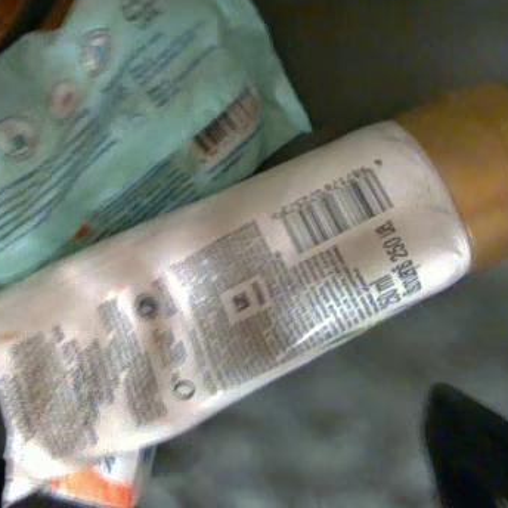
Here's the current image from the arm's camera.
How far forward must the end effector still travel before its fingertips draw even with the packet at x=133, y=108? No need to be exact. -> 7cm
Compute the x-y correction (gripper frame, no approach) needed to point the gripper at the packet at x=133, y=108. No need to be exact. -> left 2cm; up 5cm
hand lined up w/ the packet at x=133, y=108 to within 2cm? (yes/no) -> no
